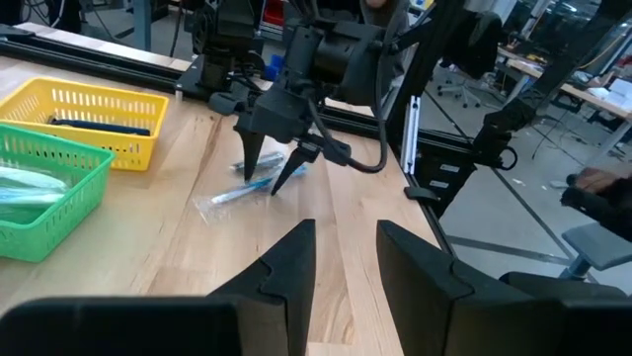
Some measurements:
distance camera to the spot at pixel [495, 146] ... 27 in.
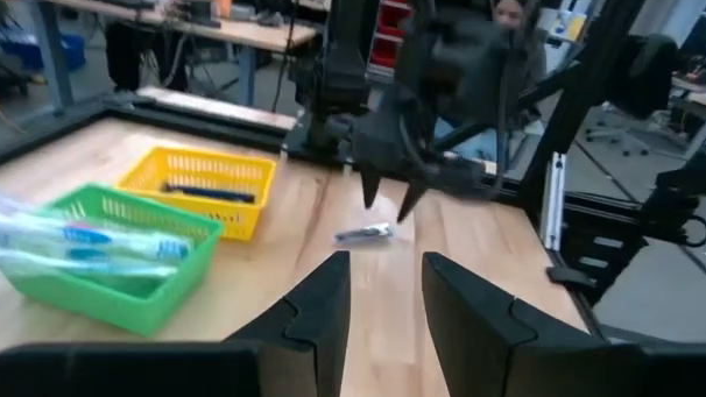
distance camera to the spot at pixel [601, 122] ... 165 in.
